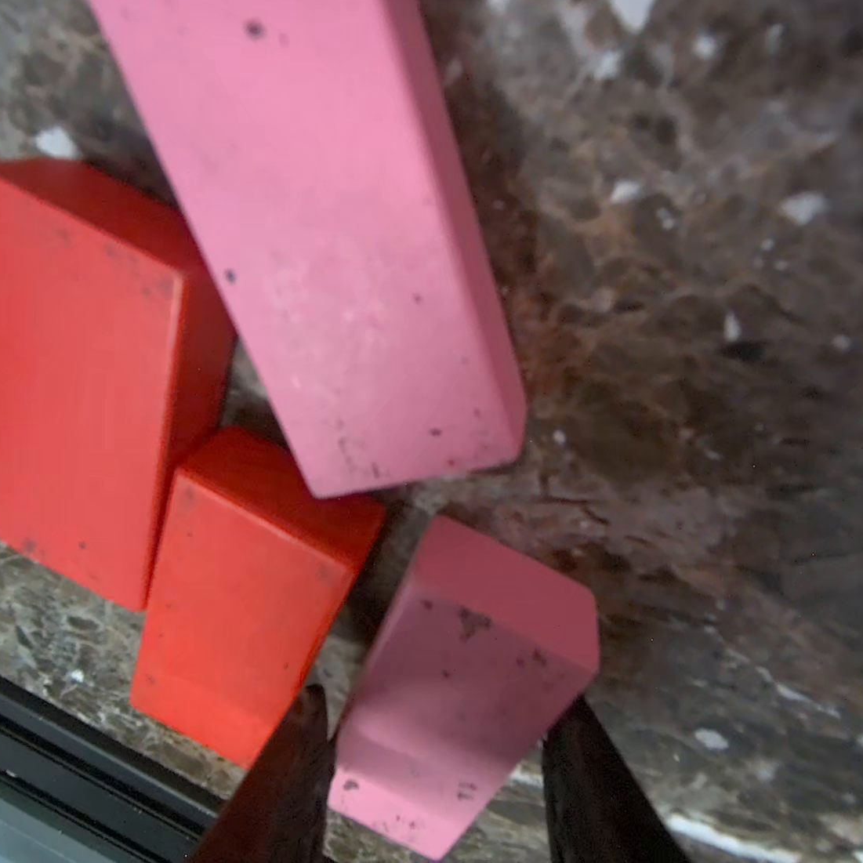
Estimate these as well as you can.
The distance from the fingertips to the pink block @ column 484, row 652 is 0.029 meters.
